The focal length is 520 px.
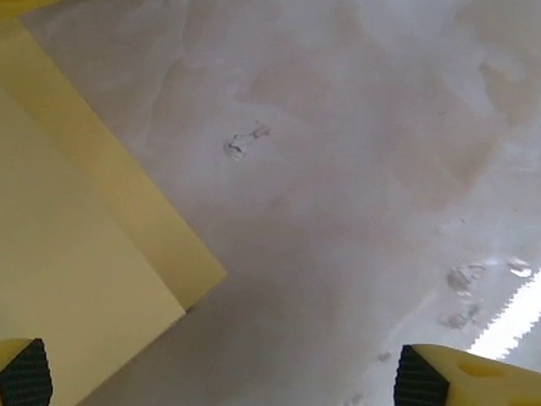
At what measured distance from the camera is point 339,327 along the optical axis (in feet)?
0.477

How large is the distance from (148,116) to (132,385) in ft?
0.248

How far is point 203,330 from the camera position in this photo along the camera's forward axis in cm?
14.3

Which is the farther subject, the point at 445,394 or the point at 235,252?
the point at 235,252

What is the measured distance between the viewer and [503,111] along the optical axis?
153 mm

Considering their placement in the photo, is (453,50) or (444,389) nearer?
(444,389)

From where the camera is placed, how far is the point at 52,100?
14.7cm

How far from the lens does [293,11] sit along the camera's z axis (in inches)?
6.03

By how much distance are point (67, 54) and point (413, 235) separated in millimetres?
113

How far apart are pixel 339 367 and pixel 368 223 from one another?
1.57 inches

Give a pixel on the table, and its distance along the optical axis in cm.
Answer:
[425,42], 15.4 cm

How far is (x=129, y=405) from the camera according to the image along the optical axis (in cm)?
14.1

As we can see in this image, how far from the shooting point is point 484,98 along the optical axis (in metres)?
0.153

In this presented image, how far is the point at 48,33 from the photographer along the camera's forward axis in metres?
0.149

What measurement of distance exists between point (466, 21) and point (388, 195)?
5.7 cm

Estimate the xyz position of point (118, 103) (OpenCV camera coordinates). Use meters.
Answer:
(-0.045, -0.029, 0.148)

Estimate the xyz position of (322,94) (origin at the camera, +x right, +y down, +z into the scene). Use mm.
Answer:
(15, -32, 151)
